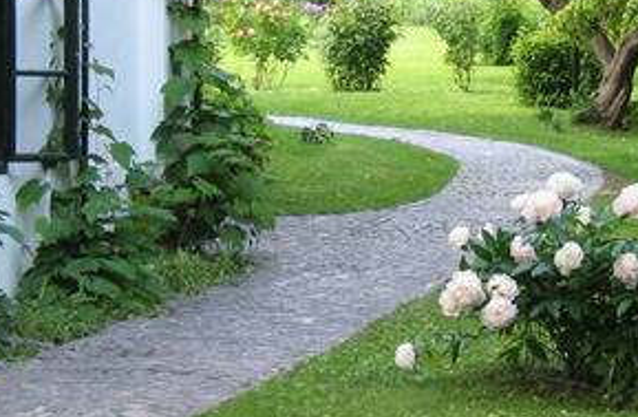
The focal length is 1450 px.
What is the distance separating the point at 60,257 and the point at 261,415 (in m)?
3.17

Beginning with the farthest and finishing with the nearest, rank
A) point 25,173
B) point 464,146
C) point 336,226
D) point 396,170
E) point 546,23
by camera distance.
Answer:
point 546,23 → point 464,146 → point 396,170 → point 336,226 → point 25,173

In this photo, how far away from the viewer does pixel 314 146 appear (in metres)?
19.0

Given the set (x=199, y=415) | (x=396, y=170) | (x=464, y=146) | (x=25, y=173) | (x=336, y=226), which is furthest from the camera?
(x=464, y=146)

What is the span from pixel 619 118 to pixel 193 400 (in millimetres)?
17168

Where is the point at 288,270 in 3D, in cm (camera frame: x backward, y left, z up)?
(-1178, 25, -50)

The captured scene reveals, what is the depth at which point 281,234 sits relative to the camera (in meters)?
13.6

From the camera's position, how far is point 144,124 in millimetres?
11306

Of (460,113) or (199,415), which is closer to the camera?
(199,415)

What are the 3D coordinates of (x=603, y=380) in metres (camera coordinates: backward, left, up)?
(-7.54, -1.49, -0.90)

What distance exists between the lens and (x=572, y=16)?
21.7 metres

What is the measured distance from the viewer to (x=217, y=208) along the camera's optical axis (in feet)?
37.4

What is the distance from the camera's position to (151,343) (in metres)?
9.10

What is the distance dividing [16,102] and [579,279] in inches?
170

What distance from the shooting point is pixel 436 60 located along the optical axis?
39.8 m

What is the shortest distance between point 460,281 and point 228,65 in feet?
97.1

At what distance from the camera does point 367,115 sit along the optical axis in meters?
25.0

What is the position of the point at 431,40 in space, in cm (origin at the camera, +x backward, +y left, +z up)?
(-4771, -372, 553)

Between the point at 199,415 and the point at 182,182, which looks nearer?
the point at 199,415

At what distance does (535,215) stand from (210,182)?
4.60 meters

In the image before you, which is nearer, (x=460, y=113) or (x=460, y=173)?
(x=460, y=173)

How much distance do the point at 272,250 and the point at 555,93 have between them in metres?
15.0

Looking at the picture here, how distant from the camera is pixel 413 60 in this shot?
4031 centimetres
